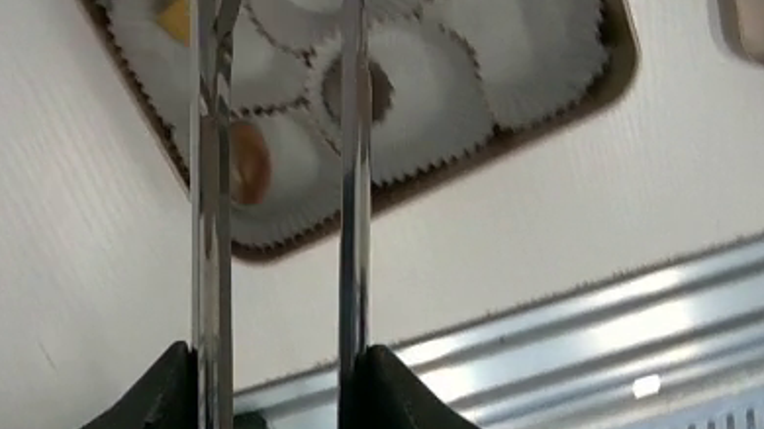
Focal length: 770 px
Input: From the point of view of a person staring straight into this camera, is the square brown box seen at (618, 36) toward their left or right?
Output: Left.
Input: Would the part of the square brown box seen at (618, 36) survive a crop that discards the right half of the image?
Output: No.
